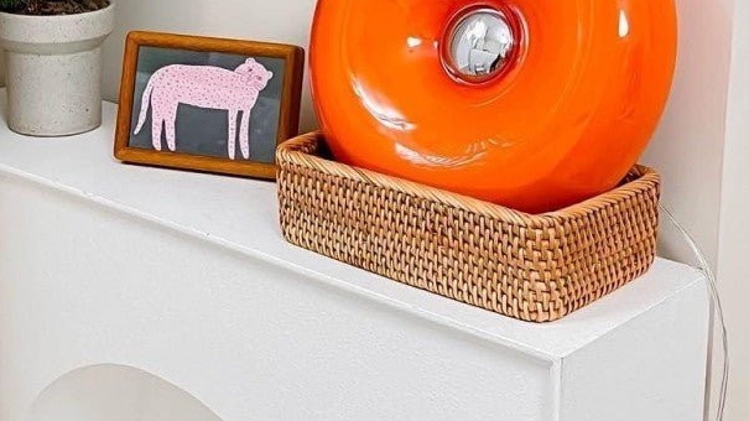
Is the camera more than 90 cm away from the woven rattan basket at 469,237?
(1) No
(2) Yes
2
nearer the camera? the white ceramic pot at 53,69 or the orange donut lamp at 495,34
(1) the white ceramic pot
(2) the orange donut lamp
2
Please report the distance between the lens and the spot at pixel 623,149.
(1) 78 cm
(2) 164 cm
2
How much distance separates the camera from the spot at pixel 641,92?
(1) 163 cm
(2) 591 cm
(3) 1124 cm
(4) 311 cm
1
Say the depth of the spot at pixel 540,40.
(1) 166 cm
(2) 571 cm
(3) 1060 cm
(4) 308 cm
1
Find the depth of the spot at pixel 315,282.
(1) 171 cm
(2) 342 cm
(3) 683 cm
1
